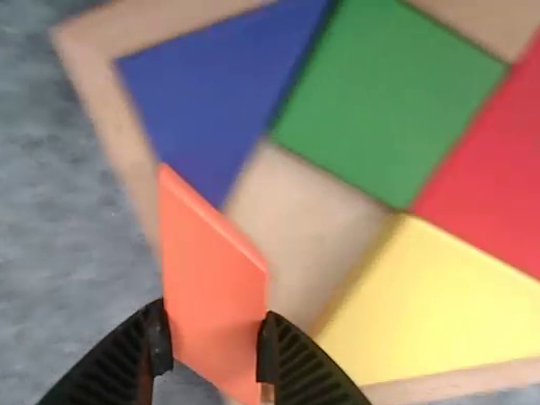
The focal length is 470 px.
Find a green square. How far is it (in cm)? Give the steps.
Position in the image: (384, 93)
Edge pixels: (308, 54), (455, 139)
Apparent size = sqrt((455 - 308)**2 + (139 - 54)**2) = 170 px
Physical size ~ 4.1 cm
Distance = focal length * physical size / apparent size = 470 * 4.1 / 170 = 11.3 cm
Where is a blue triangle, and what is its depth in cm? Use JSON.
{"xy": [209, 93], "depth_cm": 11.0}
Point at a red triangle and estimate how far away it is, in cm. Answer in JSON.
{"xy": [504, 187], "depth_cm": 11.7}
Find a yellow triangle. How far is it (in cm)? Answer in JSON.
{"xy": [426, 301], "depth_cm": 13.2}
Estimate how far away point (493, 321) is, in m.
0.133
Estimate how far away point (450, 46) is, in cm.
10.2
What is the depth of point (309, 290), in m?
0.137
